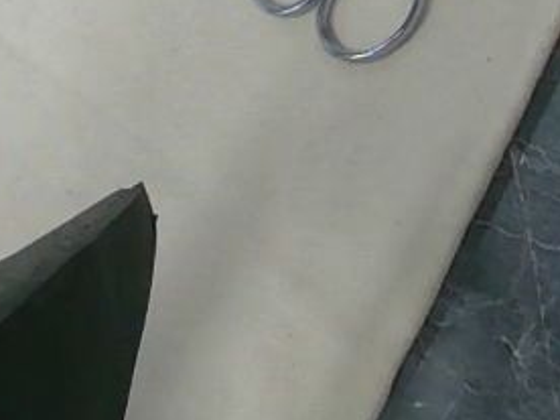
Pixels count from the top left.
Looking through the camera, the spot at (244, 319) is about 23 centimeters away.
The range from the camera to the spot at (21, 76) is 27 centimeters.
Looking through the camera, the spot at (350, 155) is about 22 centimeters away.
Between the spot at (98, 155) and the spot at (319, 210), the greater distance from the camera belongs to the spot at (98, 155).
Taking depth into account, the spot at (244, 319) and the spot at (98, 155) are 7 centimeters apart.
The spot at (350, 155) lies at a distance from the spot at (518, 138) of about 4 centimeters.
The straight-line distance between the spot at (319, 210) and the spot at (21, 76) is 11 centimeters.
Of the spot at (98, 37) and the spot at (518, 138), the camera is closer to the spot at (518, 138).
